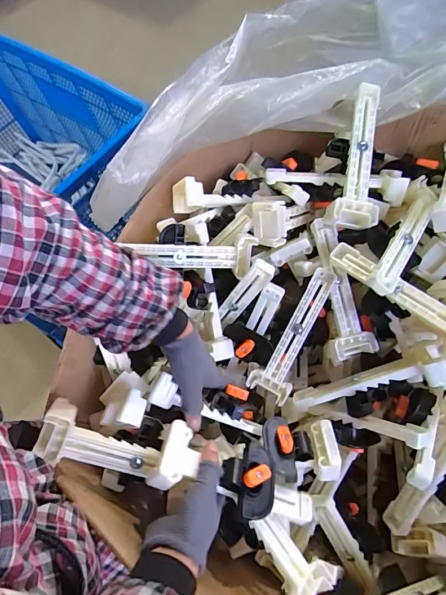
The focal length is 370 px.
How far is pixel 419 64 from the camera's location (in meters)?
0.565

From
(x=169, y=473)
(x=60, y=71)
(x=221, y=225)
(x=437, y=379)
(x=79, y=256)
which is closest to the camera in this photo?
(x=79, y=256)

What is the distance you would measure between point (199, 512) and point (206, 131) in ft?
1.635

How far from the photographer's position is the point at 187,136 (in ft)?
1.797

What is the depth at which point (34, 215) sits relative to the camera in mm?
287

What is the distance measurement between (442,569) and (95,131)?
4.802 feet

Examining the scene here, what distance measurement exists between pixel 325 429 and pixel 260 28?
0.799 metres

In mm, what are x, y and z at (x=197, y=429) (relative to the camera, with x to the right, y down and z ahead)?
(-31, 163, 455)

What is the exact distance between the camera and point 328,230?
1.766 ft

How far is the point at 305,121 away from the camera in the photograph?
55.5cm

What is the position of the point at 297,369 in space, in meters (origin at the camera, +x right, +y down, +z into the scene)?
(0.122, 0.118, 0.605)

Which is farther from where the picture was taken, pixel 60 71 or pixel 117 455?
pixel 60 71

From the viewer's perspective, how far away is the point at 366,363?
1.824 ft

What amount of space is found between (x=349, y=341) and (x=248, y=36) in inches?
27.12

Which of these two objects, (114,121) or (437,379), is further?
(114,121)

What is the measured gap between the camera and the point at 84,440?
0.398 m

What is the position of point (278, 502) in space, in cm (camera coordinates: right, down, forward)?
(6.5, 24.2, 43.5)

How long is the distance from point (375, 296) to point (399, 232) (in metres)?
0.093

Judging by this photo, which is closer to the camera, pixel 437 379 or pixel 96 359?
pixel 437 379

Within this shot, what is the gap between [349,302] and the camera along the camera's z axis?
0.528 m

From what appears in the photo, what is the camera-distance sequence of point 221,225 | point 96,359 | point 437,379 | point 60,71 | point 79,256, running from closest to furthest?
point 79,256 < point 437,379 < point 96,359 < point 221,225 < point 60,71

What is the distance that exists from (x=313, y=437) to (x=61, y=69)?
1287 millimetres

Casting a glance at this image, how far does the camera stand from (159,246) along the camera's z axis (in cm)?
50.2
